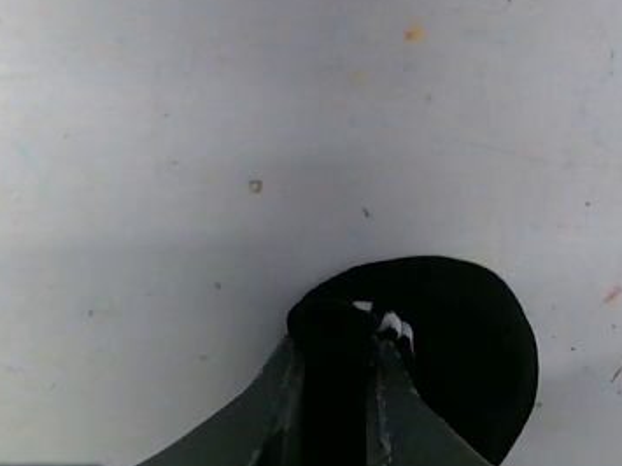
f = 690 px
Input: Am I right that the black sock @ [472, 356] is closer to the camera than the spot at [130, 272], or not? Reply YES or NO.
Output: NO
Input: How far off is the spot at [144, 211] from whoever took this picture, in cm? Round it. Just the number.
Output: 14
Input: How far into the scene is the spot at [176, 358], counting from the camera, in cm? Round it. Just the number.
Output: 15
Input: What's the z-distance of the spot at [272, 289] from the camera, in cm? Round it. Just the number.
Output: 15
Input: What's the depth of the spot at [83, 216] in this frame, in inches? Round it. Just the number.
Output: 5
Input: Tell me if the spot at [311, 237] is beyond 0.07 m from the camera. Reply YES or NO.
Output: YES
